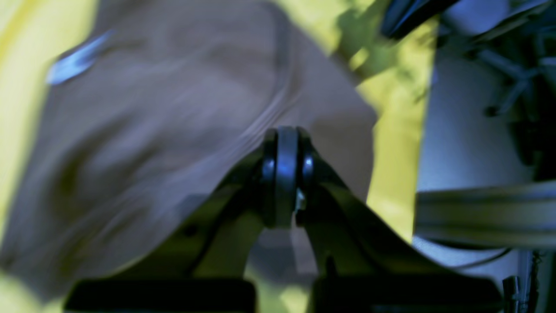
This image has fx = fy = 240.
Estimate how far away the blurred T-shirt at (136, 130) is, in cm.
19.8
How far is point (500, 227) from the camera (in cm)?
24.6
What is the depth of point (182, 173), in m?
0.183
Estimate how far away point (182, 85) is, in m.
0.197
